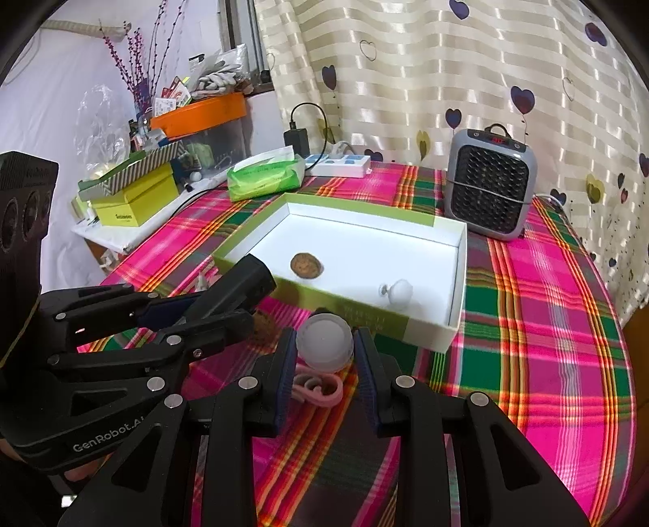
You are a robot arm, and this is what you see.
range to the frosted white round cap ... 11.6 centimetres
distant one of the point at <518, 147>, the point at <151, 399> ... The point at <518, 147>
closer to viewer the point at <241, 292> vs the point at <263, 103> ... The point at <241, 292>
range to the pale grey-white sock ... No pale grey-white sock visible
